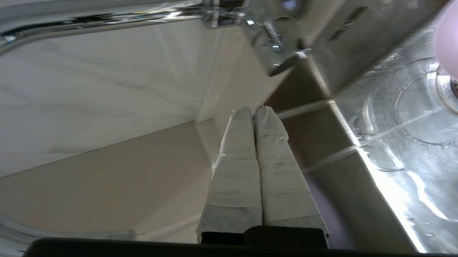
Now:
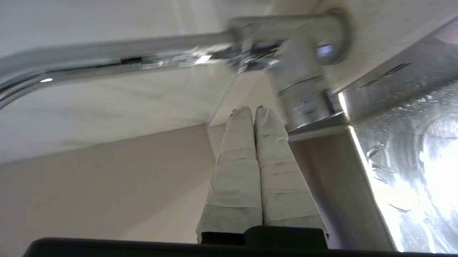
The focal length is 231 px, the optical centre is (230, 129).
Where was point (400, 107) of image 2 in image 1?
[372, 70]
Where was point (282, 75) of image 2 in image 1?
[251, 24]
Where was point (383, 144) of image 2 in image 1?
[364, 110]
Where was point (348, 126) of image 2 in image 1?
[329, 101]
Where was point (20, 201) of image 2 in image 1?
[9, 218]
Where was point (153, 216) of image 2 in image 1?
[151, 217]
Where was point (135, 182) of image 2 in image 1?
[128, 185]
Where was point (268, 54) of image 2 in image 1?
[235, 8]
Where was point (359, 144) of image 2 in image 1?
[343, 119]
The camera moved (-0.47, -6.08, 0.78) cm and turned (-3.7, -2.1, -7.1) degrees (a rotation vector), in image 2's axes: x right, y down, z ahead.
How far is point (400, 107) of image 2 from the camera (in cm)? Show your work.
Same point in image 1: (372, 70)
Lens distortion: small
Corrected for the turn = (372, 70) rotated by (3.7, 2.1, 7.1) degrees = (394, 72)
Shift in y = 72 − 107 = -35 px
Pixels from centre = 72 − 129 = -57 px
Depth = (focal length × move down − pixels from centre × move ahead) / shift = (231 × (-6.08) − (-57) × 0.78) / (-35) = (-1404.48 − (-44.46)) / (-35) = -1360.02 / (-35) = 38.9 cm
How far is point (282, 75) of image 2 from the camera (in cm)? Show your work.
Same point in image 1: (251, 24)
Lens distortion: small
Corrected for the turn = (251, 24) rotated by (3.7, 2.1, 7.1) degrees = (275, 9)
Shift in y = 9 − 75 = -66 px
Pixels from centre = 9 − 129 = -120 px
Depth = (focal length × move down − pixels from centre × move ahead) / shift = (231 × (-6.08) − (-120) × 0.78) / (-66) = (-1404.48 − (-93.6)) / (-66) = -1310.88 / (-66) = 19.9 cm
